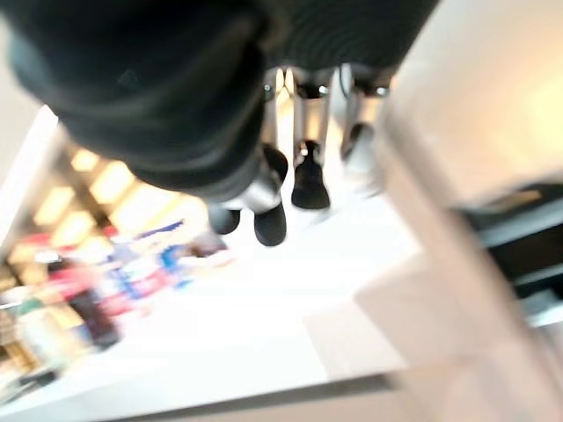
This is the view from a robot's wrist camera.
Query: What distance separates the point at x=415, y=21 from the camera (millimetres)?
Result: 103 mm.
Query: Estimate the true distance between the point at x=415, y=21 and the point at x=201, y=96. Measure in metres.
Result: ~0.091 m
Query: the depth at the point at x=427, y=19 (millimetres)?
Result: 106 mm from the camera.
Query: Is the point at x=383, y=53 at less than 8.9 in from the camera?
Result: Yes.
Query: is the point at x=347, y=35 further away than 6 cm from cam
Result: Yes.
